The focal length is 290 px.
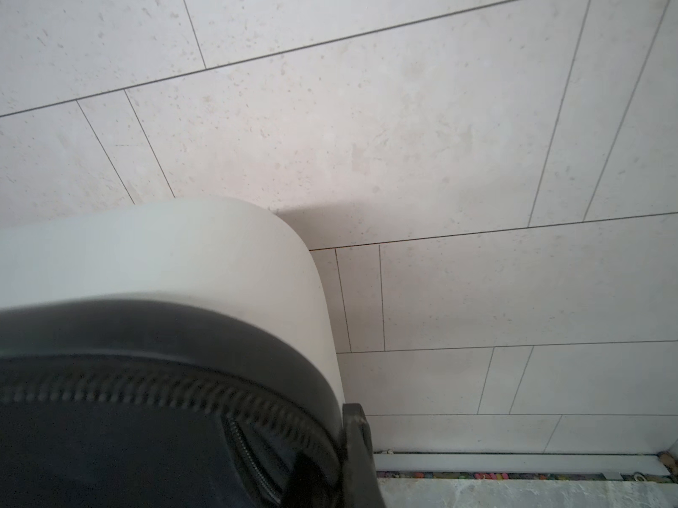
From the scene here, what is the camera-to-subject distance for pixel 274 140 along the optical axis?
0.22 m

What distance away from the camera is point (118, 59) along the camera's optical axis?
0.20 m

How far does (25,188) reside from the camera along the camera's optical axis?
0.25m

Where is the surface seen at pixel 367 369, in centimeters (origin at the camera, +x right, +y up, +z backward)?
(3.3, -13.0, -33.3)

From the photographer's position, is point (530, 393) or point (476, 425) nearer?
point (530, 393)

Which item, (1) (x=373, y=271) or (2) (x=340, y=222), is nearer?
(2) (x=340, y=222)

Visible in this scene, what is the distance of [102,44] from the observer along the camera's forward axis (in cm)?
19.4

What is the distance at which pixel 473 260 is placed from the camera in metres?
0.25

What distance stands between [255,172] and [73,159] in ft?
0.52

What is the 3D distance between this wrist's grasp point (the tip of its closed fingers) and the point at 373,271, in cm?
18.2

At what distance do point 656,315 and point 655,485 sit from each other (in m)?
0.24

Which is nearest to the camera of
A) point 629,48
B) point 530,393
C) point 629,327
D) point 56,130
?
point 629,48

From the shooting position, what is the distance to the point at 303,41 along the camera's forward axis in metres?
0.19

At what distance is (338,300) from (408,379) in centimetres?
13.9

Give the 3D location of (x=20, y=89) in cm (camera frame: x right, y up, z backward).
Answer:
(-24.1, 11.6, -21.0)

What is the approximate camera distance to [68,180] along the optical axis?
0.802 feet

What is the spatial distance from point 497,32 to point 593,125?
0.08 meters

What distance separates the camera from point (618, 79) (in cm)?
18.1

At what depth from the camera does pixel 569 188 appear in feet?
0.71

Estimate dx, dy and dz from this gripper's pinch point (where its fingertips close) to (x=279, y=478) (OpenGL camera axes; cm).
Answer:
(-1.6, -2.4, -1.2)

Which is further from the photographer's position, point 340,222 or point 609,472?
point 609,472

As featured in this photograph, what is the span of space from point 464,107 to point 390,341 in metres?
0.21

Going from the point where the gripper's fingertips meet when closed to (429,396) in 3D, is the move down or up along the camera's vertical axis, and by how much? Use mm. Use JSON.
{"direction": "down", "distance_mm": 111}

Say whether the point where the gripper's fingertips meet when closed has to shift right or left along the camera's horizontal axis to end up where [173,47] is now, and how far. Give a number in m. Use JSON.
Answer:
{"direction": "left", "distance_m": 0.104}

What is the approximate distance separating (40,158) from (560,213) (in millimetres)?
424

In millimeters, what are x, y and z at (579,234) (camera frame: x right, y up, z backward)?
(184, 13, -232)

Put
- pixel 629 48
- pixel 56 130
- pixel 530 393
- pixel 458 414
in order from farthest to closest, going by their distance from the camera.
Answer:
pixel 458 414 > pixel 530 393 > pixel 56 130 > pixel 629 48
